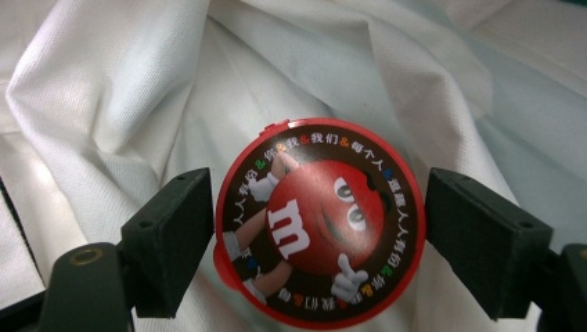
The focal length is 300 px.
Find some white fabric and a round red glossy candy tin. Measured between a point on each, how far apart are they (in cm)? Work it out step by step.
White fabric: at (147, 83), depth ≈ 13.6 cm
Round red glossy candy tin: at (320, 223), depth ≈ 8.8 cm
Gap in the image plane ≈ 9.2 cm
Depth gap = 13.6 − 8.8 = 4.8 cm
Distance = √(gap in the image plane² + depth gap²) = √(9.2² + 4.8²) = 10.4 cm
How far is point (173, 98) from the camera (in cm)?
15.6
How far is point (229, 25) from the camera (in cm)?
17.6
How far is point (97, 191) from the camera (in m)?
0.095
